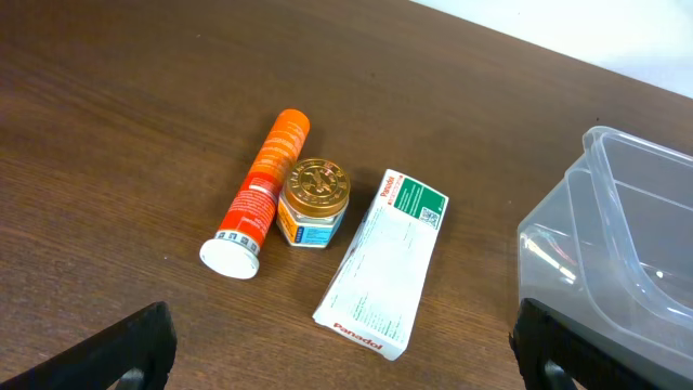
I need to know which of the surface at (540, 148) and the surface at (257, 368) is farther from the camera.
=> The surface at (540, 148)
I need to know which of the surface at (38, 213) and the surface at (388, 27) is farther from the camera.
=> The surface at (388, 27)
What is the Euclidean distance between the surface at (314, 354) and the surface at (37, 208)?
=> 7.6 inches
Depth estimate for the surface at (37, 208), please.
=> 8.5 inches
Is the separation between the surface at (314, 354) and the camera under 4 inches? Yes or no?
=> No
Estimate how far from the lens the surface at (92, 231) is.
=> 8.5 inches
distance from the surface at (388, 27) to the surface at (257, 368)?
=> 17.3 inches
